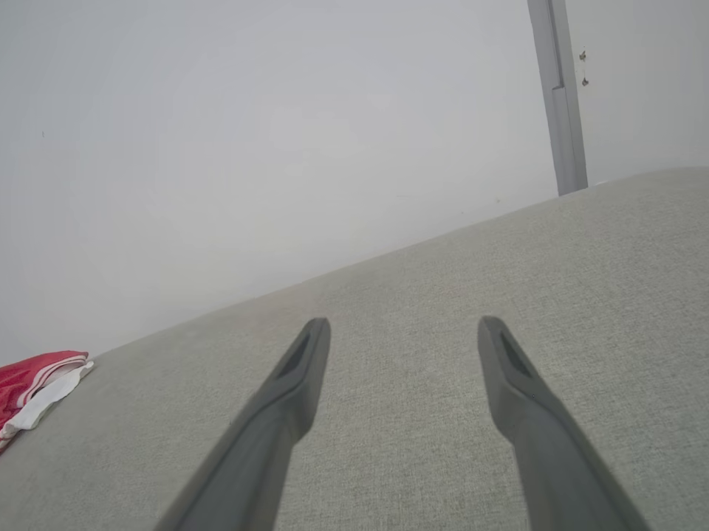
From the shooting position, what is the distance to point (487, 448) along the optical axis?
210 mm

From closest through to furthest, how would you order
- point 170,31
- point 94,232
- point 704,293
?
point 704,293 → point 170,31 → point 94,232

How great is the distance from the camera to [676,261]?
0.259m

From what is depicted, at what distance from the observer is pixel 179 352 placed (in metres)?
0.494

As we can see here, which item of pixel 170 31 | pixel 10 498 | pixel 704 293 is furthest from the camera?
pixel 170 31

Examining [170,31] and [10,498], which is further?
[170,31]

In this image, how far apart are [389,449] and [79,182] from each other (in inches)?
28.11

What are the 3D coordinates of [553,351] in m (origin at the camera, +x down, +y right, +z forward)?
(0.060, 0.137, 0.239)

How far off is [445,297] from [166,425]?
29.2 centimetres

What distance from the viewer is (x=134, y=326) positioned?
83.0cm

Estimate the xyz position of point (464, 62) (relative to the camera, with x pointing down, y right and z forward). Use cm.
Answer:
(-30.4, 16.4, 52.6)

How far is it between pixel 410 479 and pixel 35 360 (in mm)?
660

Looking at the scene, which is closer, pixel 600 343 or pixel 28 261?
pixel 600 343

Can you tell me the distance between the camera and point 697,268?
0.243 m

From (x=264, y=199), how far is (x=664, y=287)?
583 millimetres

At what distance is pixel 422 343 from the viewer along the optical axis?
301 mm

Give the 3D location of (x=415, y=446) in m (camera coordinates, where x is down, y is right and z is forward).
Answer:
(0.116, 0.039, 0.230)

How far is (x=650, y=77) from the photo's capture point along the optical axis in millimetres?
543

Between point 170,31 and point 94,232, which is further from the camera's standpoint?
point 94,232

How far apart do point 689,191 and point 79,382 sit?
2.733ft

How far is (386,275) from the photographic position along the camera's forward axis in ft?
1.418

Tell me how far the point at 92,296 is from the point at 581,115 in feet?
3.296

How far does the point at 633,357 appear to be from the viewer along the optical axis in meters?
0.210
